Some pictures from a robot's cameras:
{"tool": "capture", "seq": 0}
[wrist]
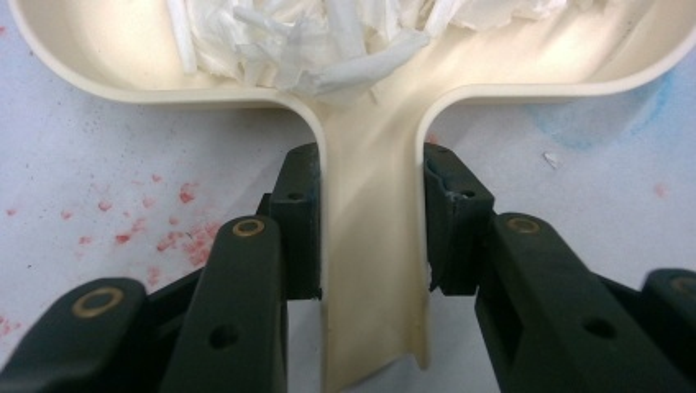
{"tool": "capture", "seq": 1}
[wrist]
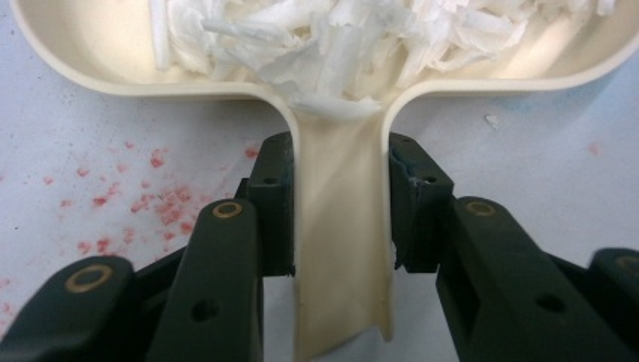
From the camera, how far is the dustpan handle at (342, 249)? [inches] 3.7
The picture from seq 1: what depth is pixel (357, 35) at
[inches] 3.5
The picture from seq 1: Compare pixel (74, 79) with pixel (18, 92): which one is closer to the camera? pixel (74, 79)
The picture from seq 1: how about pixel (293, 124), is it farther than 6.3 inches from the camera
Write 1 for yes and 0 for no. 0
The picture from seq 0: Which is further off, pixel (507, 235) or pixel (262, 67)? pixel (262, 67)
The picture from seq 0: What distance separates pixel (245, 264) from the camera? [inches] 2.3
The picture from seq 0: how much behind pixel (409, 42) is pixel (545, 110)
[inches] 0.8
